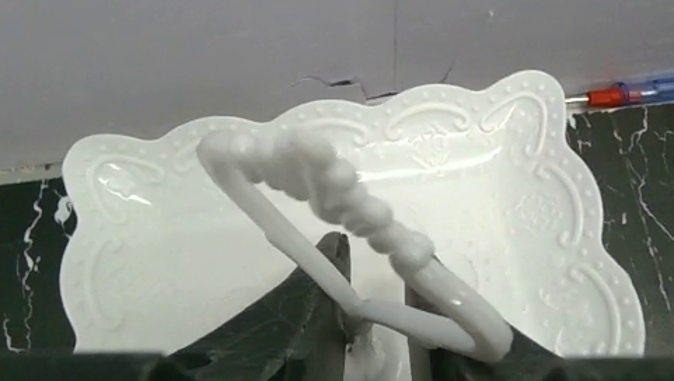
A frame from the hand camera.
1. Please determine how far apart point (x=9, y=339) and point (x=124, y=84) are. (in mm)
Approximately 189 millimeters
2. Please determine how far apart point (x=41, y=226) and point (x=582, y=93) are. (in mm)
Approximately 426 millimeters
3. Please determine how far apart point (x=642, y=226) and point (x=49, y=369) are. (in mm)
Approximately 458 millimeters
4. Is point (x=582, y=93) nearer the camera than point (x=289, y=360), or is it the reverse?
Point (x=289, y=360)
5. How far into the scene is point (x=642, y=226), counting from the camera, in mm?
Approximately 425 millimeters
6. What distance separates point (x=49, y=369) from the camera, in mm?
Approximately 35 millimeters
